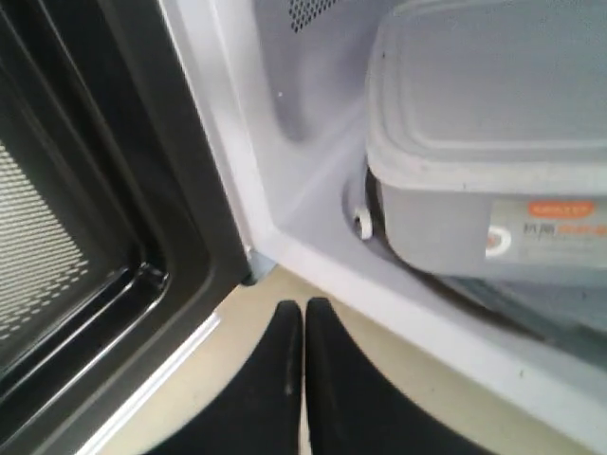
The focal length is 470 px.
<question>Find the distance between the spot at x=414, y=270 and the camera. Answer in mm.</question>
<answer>~200 millimetres</answer>
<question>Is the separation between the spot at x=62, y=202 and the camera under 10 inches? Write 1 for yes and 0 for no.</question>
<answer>1</answer>
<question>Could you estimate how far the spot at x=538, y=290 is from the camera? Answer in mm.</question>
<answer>~181 millimetres</answer>
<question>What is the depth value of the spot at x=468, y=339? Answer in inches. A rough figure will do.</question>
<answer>~7 inches</answer>
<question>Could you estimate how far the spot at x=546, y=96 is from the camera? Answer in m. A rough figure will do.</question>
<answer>~0.16 metres</answer>
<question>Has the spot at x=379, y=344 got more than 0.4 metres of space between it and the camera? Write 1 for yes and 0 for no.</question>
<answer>0</answer>
